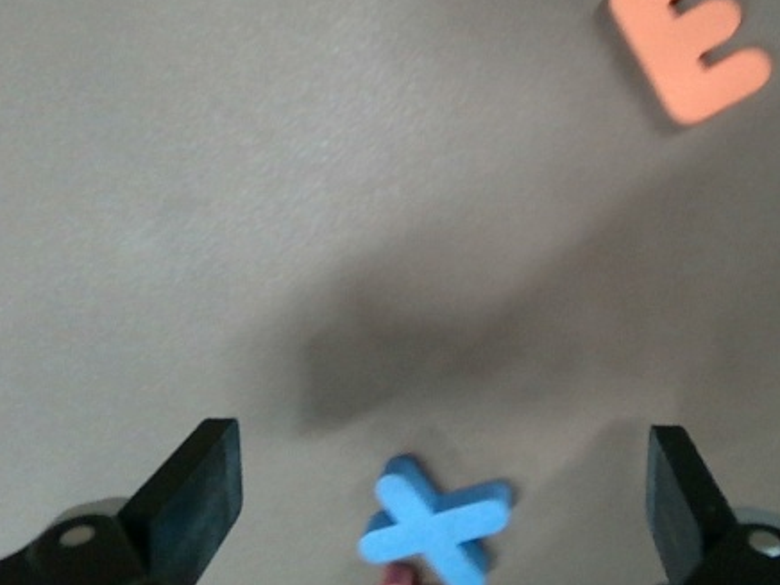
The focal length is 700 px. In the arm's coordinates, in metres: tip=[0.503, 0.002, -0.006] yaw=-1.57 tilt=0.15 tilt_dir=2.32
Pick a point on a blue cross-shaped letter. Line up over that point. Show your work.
Blue cross-shaped letter: pixel (424, 523)
Spot straight below the gripper: (446, 454)
Offset right in the image ≈ -0.005 m
Offset up in the image ≈ -0.015 m
Image right, in the arm's axes = (cos(yaw), sin(yaw)) = (cos(-1.57), sin(-1.57)) = (0.001, -1.000)
Image up, in the arm's axes = (-sin(yaw), cos(yaw)) = (1.000, 0.001)
Move = offset right × image right + offset up × image up = -0.005 × (0.001, -1.000) + (-0.015) × (1.000, 0.001) = (-0.015, 0.005) m
Goal = tip + move = (0.503, 0.002) + (-0.015, 0.005) = (0.488, 0.007) m
Distance to move = √((-0.015)² + 0.005²) = 0.016 m
Lined up before the move (within 0.02 m)? 0.016 < 0.02, so yes
